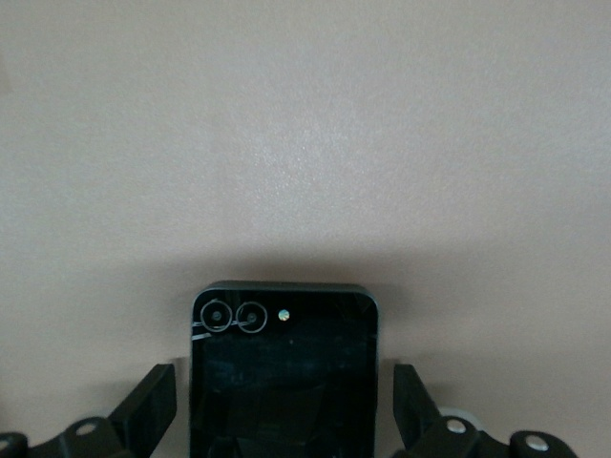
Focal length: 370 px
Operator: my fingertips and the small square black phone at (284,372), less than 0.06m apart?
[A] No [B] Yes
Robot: [B] Yes
